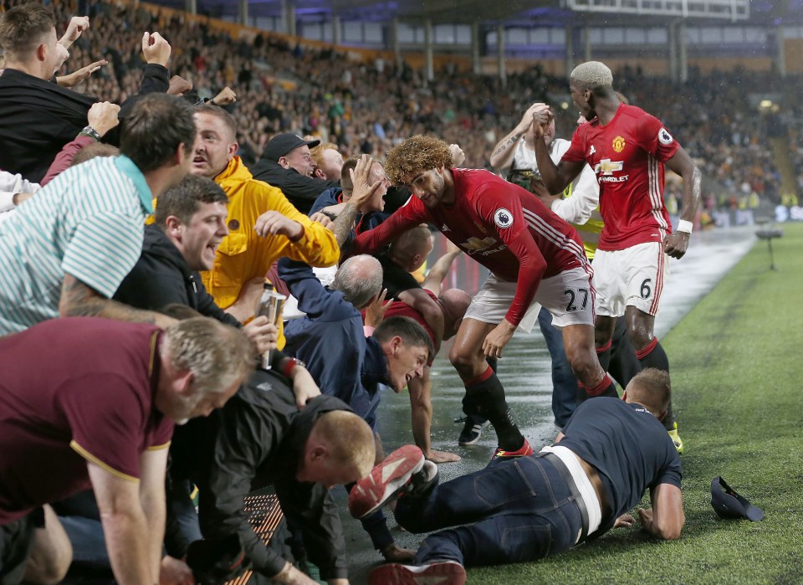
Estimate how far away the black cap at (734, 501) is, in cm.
449.6
